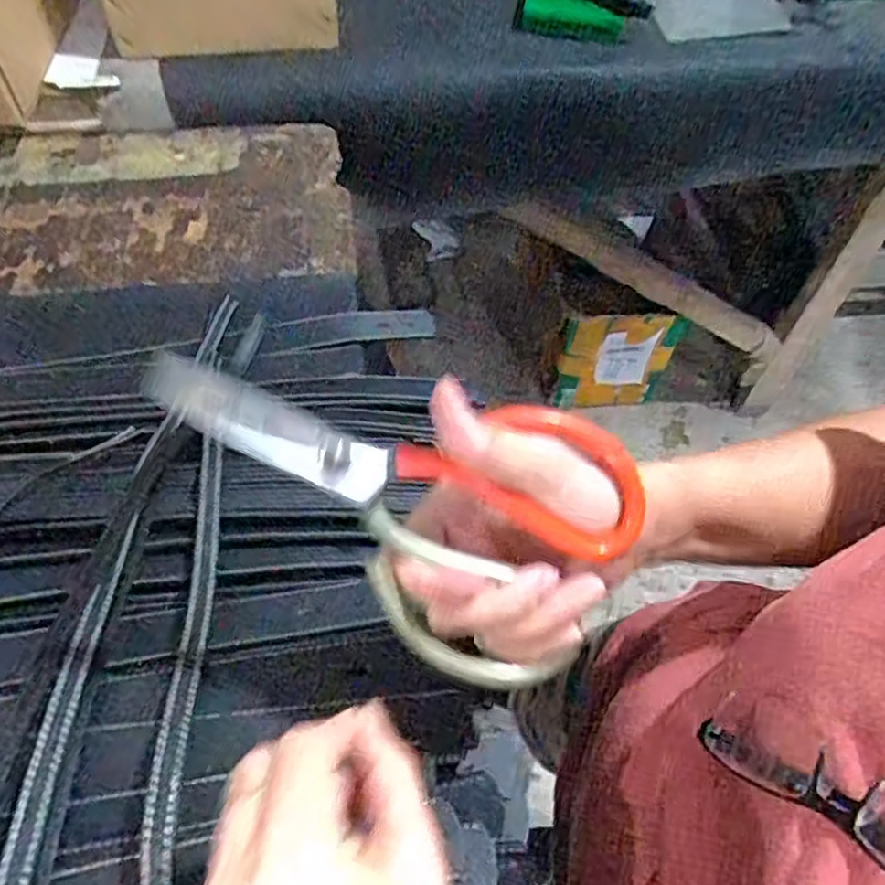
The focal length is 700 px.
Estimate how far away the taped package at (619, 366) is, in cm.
137.6
